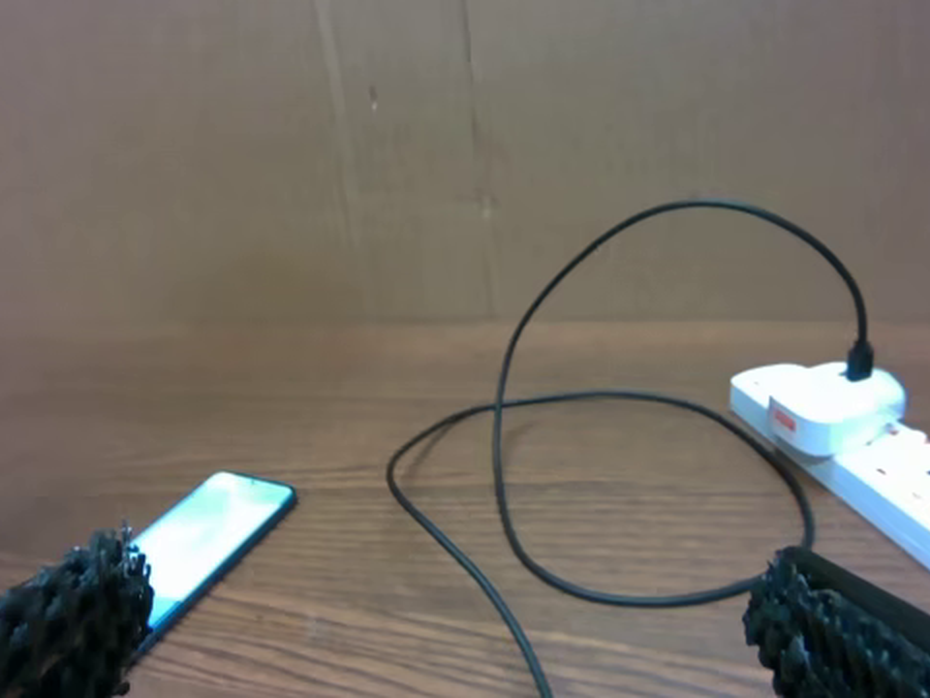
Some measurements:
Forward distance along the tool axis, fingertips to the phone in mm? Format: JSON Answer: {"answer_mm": 231}
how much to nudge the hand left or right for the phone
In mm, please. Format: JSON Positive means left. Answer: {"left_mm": 164}
